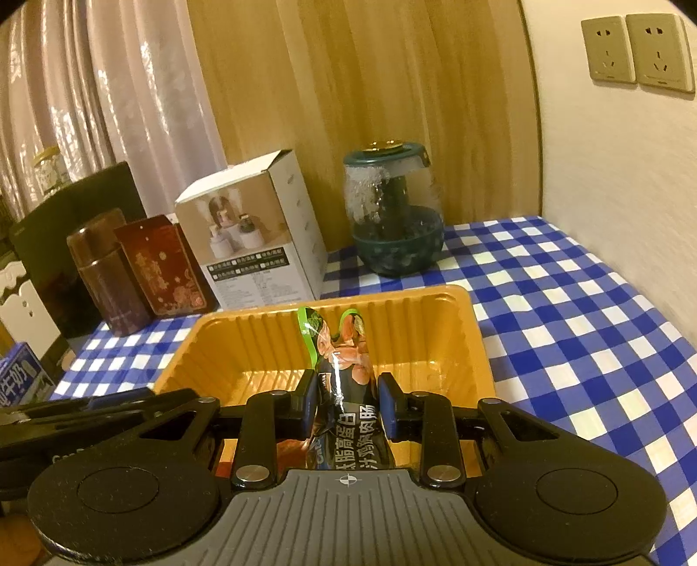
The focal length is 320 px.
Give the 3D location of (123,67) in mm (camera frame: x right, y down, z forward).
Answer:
(-1009, -1048, 903)

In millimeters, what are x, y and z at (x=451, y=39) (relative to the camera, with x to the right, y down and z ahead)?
(153, -388, 348)

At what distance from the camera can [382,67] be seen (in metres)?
0.38

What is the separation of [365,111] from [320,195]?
14.7 centimetres

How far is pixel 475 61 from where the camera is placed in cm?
36.7

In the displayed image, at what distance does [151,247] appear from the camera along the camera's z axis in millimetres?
404

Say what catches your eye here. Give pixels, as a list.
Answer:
- milk carton (19, 379)

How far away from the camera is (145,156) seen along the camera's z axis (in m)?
1.17

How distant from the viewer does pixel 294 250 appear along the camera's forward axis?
1.222 feet

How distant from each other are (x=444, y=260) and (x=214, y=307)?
0.35 m

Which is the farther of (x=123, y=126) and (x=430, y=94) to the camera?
(x=123, y=126)

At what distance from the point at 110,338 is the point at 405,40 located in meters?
0.68

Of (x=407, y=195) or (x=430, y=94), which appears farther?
(x=430, y=94)

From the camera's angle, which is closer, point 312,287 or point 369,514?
point 369,514

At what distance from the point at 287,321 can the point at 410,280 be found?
0.590 ft

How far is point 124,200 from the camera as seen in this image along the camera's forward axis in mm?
718

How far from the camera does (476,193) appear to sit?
49.0cm

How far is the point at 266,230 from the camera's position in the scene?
0.36 metres
